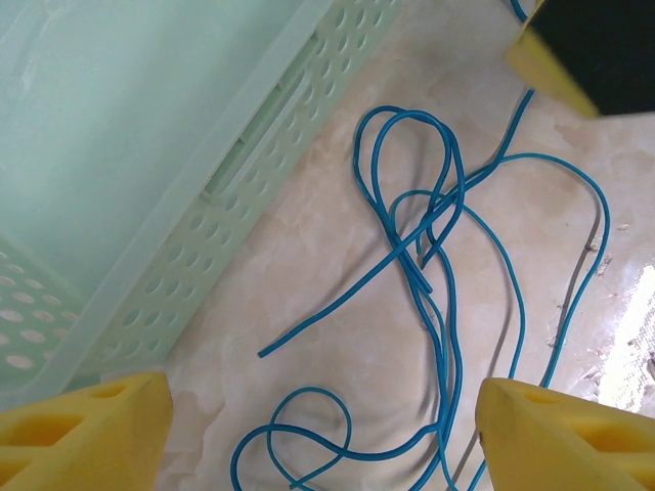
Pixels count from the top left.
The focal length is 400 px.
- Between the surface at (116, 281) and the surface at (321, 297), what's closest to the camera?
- The surface at (116, 281).
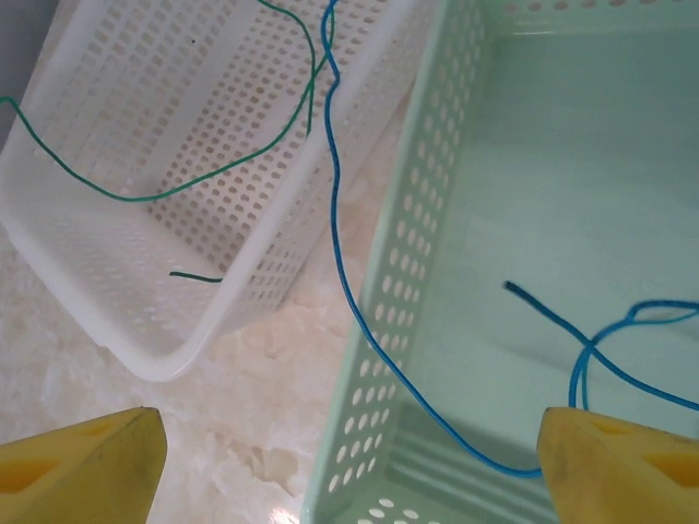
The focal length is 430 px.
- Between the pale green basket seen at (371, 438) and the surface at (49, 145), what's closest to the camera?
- The pale green basket seen at (371, 438).
